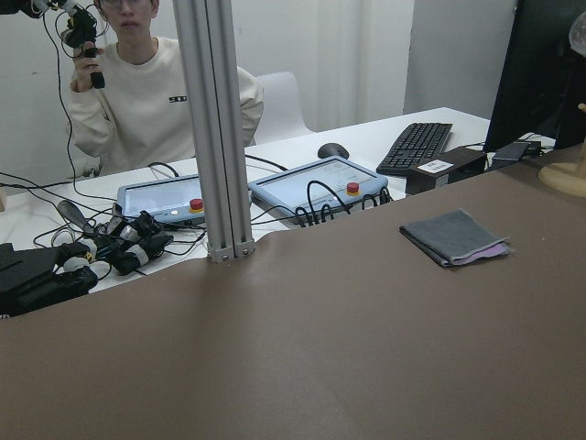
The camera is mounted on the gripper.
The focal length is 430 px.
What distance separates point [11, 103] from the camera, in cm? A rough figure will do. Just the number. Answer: 211
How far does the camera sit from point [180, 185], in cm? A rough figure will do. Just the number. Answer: 107
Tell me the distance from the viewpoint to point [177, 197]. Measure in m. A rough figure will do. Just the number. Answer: 1.01
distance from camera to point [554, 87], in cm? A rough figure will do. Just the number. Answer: 107
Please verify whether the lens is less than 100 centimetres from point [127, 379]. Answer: yes
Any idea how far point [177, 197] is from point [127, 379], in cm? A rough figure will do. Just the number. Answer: 60
